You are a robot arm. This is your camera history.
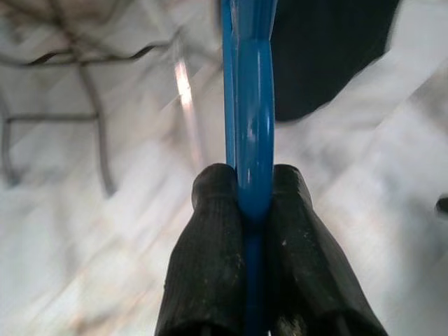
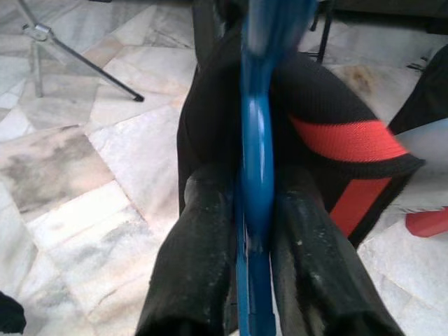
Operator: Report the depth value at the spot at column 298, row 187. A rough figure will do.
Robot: 0.08 meters
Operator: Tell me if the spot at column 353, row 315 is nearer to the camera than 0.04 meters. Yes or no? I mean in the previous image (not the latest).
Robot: no
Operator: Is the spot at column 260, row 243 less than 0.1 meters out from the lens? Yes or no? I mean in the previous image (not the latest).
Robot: yes
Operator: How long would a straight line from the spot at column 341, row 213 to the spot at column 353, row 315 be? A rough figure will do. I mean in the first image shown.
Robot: 0.67 meters
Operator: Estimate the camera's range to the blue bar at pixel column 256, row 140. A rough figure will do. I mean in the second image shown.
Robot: 0.08 meters
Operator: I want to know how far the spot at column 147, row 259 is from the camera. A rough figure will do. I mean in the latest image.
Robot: 0.81 meters
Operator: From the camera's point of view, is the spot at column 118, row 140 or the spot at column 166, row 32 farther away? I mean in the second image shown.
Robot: the spot at column 166, row 32
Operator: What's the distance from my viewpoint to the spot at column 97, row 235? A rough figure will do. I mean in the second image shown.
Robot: 0.84 meters
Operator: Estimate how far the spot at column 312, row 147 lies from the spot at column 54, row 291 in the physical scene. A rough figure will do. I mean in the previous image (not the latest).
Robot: 0.79 meters
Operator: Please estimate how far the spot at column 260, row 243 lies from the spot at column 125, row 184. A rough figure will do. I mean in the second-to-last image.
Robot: 0.80 meters
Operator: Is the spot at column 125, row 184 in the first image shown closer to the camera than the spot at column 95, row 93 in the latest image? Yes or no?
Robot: yes
